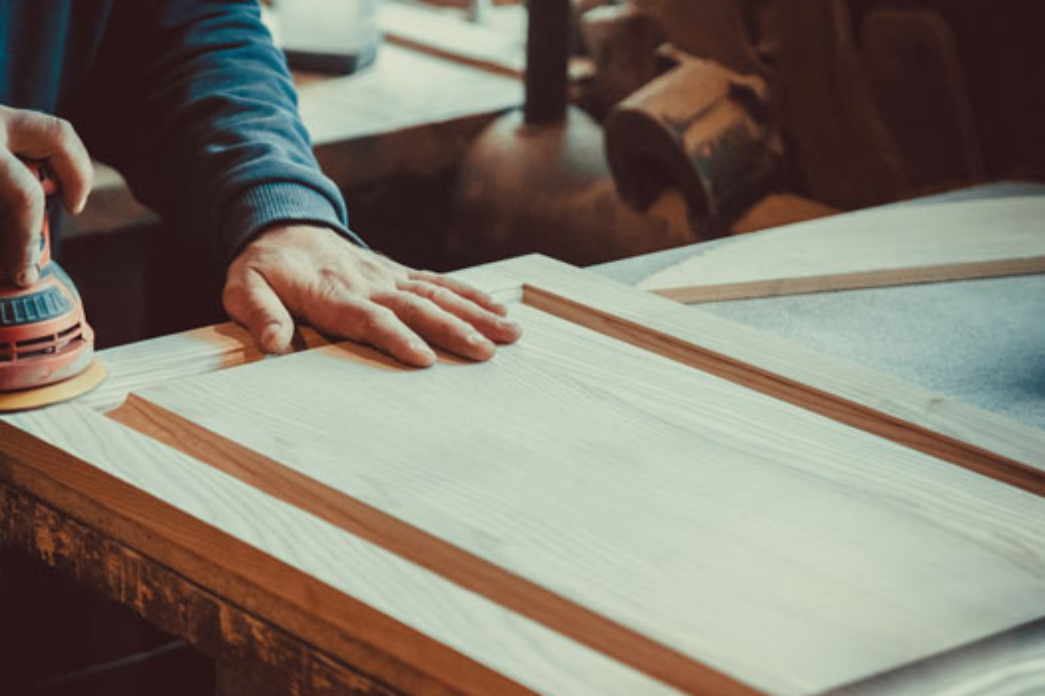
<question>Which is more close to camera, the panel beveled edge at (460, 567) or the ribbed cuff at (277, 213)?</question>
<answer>The panel beveled edge.</answer>
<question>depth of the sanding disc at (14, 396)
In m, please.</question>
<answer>1.233 m.</answer>
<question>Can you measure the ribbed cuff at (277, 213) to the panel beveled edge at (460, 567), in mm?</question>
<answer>419 mm.</answer>
